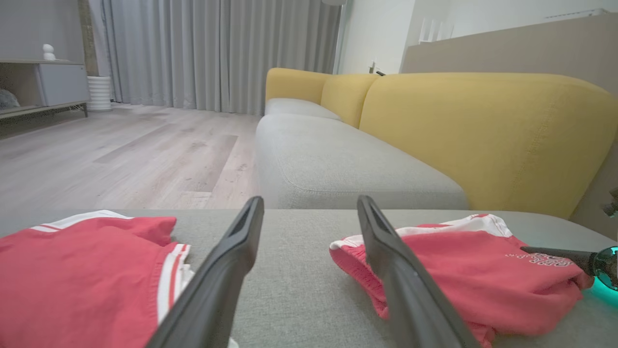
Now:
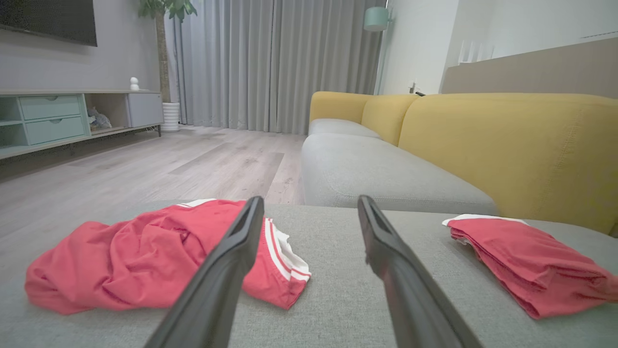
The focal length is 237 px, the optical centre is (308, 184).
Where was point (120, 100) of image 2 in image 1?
[28, 72]
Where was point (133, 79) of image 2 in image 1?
[47, 46]
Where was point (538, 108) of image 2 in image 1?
[511, 88]
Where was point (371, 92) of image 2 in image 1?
[329, 70]
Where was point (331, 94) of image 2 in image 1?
[288, 72]
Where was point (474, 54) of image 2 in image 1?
[434, 33]
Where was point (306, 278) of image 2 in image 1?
out of view
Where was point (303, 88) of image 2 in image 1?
[258, 64]
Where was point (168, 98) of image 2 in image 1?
[95, 71]
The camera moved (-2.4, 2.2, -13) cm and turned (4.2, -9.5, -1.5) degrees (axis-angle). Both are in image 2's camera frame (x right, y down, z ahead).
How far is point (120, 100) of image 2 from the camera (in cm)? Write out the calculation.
Match in image 1: (28, 72)
Lens distortion: too large to triangulate
Depth by eye ≈ 211.6 cm
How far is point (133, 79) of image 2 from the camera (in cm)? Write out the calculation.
Match in image 1: (47, 46)
Lens distortion: too large to triangulate
Depth by eye ≈ 241.5 cm
